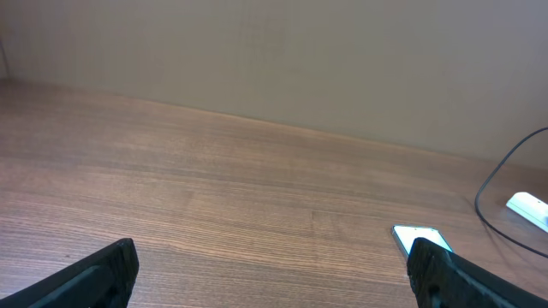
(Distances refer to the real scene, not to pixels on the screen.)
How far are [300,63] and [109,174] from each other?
400mm

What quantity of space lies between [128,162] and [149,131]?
102 mm

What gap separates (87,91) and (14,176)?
12.18 inches

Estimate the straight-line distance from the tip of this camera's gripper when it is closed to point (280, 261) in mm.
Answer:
226

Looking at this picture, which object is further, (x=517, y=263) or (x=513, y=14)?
(x=513, y=14)

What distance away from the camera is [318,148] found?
1.832 ft

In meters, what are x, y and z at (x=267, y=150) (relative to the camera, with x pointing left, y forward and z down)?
(0.013, 0.514, -0.008)

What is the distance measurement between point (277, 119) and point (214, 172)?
25.2cm

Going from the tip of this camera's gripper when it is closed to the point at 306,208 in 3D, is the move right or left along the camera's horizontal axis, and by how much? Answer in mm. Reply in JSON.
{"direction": "right", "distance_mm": 45}

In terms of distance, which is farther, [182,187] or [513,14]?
[513,14]

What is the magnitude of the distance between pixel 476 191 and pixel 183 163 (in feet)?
1.762

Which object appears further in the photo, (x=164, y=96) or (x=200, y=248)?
(x=164, y=96)

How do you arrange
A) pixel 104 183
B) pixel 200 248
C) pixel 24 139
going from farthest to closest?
1. pixel 24 139
2. pixel 104 183
3. pixel 200 248

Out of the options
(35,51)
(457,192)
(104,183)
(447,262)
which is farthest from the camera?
(35,51)

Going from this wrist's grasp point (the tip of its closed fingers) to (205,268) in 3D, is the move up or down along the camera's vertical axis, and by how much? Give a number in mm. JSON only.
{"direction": "down", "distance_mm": 81}

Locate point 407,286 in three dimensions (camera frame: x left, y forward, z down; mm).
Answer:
(-148, 306, 147)

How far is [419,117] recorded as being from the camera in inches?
24.67

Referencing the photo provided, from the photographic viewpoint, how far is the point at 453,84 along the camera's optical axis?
0.588 m

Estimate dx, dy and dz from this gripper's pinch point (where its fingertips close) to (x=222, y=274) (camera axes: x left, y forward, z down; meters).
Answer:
(0.052, 0.183, 0.086)

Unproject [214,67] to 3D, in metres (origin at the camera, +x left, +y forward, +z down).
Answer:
(0.124, 0.574, -0.181)

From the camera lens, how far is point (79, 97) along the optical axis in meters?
0.560

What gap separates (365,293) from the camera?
11.39 inches

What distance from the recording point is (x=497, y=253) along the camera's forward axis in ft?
1.248

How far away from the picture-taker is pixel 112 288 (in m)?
0.081

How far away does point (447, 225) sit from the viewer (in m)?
0.414

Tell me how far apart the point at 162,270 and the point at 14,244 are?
14.3cm

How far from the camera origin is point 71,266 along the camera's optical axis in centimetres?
7.0
